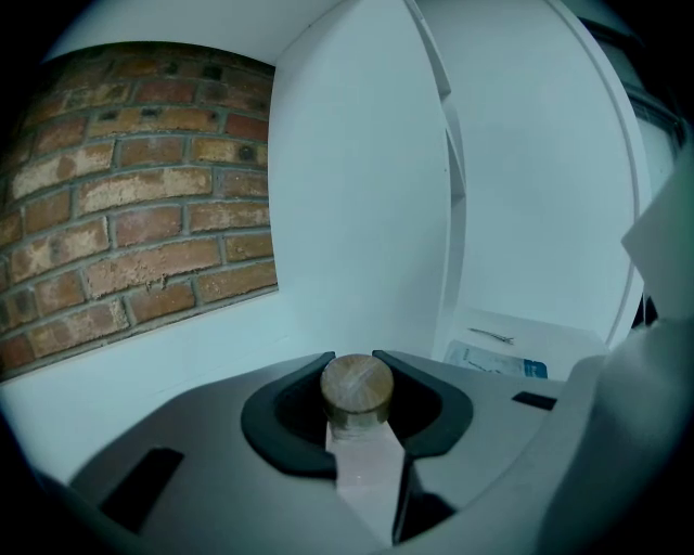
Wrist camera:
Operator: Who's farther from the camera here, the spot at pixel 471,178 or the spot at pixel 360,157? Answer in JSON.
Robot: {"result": "spot at pixel 471,178"}
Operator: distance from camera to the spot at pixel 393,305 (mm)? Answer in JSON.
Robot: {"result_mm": 126}
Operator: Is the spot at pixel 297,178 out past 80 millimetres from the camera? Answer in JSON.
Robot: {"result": true}
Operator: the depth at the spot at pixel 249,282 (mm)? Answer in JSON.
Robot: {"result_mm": 281}
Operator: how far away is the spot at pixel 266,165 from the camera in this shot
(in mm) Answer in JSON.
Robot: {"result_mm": 263}
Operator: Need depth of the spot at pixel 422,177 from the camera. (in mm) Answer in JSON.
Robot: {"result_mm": 90}
